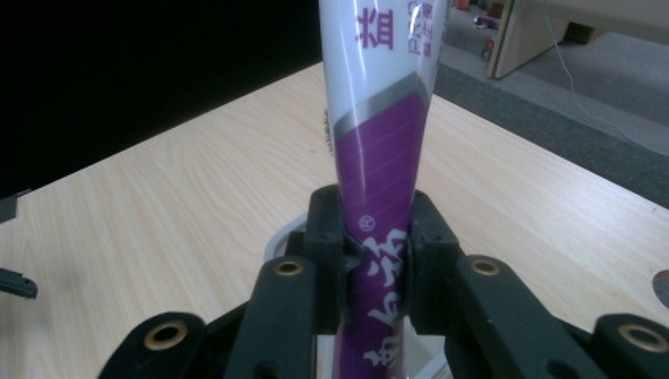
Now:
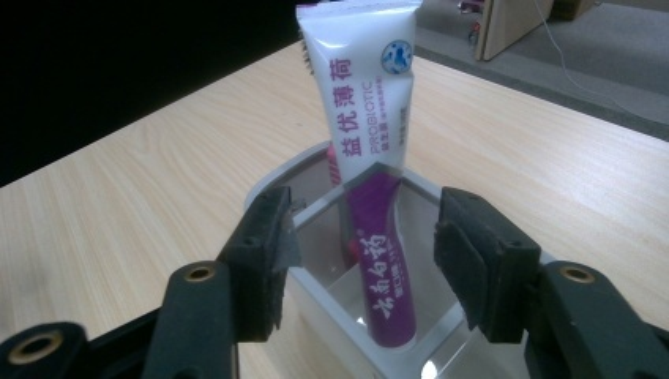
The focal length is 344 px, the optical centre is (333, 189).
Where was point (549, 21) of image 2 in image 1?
[562, 43]
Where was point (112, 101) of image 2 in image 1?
[140, 113]
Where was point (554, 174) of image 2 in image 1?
[541, 222]
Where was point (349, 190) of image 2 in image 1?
moved
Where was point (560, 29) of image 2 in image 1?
[573, 52]
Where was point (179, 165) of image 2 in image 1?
[200, 181]
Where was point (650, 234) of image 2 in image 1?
[619, 287]
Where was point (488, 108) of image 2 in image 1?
[488, 150]
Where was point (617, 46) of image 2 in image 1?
[628, 74]
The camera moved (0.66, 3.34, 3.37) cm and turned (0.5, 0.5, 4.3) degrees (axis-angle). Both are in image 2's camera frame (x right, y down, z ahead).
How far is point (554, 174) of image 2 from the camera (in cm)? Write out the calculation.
Same point in image 1: (541, 222)
Lens distortion: small
Without the rotation = (541, 222) rotated by (-0.5, -0.5, -4.3) degrees = (539, 209)
Disparity in y = 209 - 174 = 35 px
Pixels from centre = 209 - 189 = 20 px
Depth = (focal length * move down - pixels from centre * move ahead) / disparity = (344 * 3.34 - 20 * 3.37) / 35 = (1148.96 - 67.4) / 35 = 1081.56 / 35 = 30.9 cm
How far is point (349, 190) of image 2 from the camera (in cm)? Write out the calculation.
Same point in image 1: it moved, so can't triangulate
Estimated depth ≈ 15.2 cm
